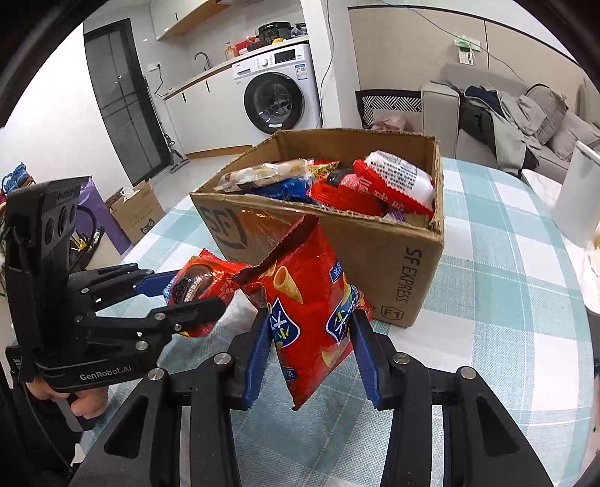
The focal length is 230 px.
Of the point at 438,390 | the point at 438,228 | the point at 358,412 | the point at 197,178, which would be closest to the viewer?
the point at 438,390

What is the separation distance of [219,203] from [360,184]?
11.5 centimetres

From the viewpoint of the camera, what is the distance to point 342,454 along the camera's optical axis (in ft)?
0.400

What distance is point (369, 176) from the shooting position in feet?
0.499

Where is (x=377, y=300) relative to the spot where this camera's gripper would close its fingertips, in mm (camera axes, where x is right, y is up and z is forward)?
(50, 4, 42)

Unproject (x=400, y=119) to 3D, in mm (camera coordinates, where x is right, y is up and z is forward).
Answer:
(897, 1392, 1858)

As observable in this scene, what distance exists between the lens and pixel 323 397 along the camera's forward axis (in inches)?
6.21

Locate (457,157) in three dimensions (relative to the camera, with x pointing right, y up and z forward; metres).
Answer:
(0.908, 0.627, 1.112)

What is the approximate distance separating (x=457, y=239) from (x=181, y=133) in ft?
10.689

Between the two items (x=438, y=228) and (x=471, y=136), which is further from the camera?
(x=471, y=136)

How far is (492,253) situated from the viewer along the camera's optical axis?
8.69 inches

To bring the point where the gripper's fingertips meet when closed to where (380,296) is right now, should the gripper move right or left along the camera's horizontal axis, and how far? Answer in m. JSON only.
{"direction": "right", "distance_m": 0.051}

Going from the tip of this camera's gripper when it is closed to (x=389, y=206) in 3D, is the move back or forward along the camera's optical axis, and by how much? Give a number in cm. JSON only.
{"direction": "forward", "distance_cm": 3.7}

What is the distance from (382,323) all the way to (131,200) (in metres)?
1.679

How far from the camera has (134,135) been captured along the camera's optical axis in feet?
6.139

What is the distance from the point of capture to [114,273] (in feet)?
0.460

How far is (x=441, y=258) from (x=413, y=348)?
4.53 inches

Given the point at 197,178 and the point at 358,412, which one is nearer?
the point at 358,412

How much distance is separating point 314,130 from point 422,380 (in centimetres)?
28.7

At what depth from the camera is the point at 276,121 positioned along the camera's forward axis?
1650mm

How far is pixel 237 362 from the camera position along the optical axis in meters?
0.078

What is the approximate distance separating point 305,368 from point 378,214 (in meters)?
0.129

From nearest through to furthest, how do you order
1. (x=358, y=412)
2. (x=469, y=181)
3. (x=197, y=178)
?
(x=358, y=412), (x=469, y=181), (x=197, y=178)

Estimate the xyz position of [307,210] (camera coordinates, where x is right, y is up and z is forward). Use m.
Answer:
(-0.002, 0.029, 0.138)

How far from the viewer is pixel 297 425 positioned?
0.472 feet

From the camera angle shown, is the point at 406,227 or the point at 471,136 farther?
the point at 471,136

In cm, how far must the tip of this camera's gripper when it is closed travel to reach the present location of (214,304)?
6.7
